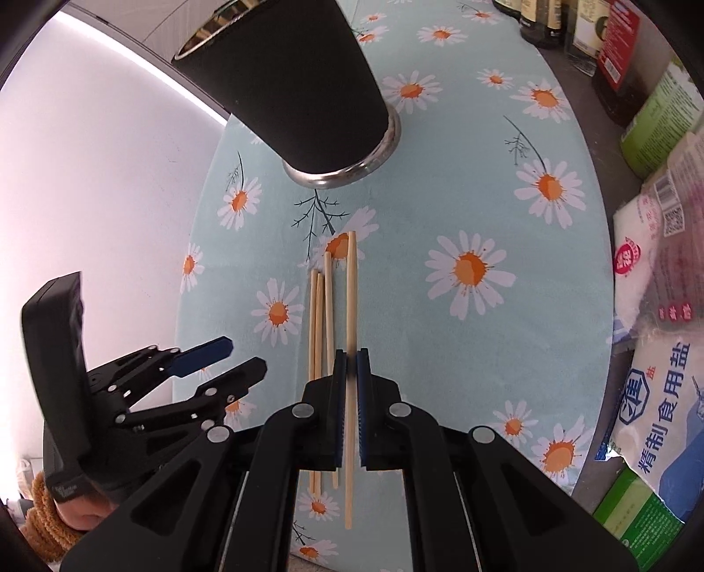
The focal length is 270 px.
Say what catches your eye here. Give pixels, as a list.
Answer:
- white wall (110,198)

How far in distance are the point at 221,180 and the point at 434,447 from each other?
0.33m

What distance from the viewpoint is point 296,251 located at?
22.3 cm

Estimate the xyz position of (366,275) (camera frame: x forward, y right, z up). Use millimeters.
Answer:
(199, 13, 12)

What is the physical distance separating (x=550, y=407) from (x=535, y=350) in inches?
1.75

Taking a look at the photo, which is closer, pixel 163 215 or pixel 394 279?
pixel 394 279

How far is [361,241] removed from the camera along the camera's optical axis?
0.20m

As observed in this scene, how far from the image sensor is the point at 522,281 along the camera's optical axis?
0.16 meters

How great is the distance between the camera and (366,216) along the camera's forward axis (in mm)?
205

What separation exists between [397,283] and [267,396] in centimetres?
14.6

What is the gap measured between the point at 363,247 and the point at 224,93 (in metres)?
0.15

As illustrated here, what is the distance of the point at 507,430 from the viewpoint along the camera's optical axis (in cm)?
14.6

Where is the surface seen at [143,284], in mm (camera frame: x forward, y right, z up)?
(1080, -1046, 36)

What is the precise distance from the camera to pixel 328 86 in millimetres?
129

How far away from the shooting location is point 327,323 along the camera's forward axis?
0.20 meters

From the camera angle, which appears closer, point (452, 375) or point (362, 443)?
point (362, 443)

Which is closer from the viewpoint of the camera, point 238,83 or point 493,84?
point 238,83

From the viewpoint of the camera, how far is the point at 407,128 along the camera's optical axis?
203mm
